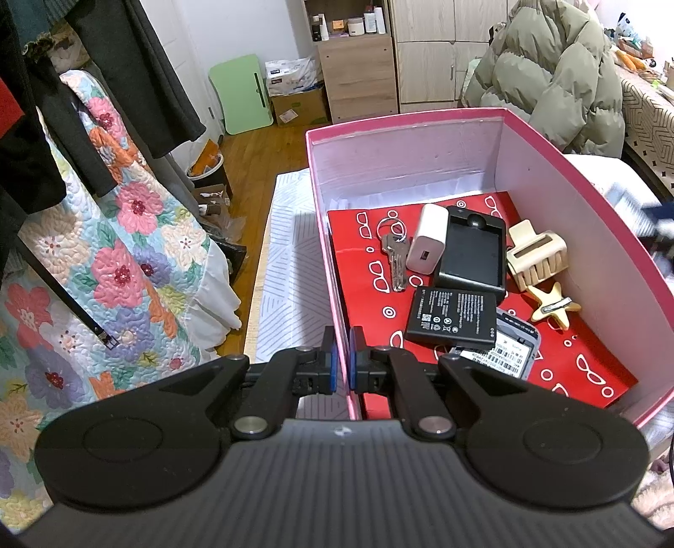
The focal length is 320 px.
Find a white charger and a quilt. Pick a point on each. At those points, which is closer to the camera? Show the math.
White charger: pixel (427, 244), depth ≈ 22.4 cm
Quilt: pixel (118, 253), depth ≈ 57.1 cm
Compare the depths: 22.4 < 57.1
Closer to the camera: white charger
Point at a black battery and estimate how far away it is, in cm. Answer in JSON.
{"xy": [450, 316], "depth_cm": 20.7}
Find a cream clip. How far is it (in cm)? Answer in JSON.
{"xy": [537, 256], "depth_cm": 21.4}
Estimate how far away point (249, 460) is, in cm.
4.5
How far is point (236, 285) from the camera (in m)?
1.209
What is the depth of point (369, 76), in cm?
169.3
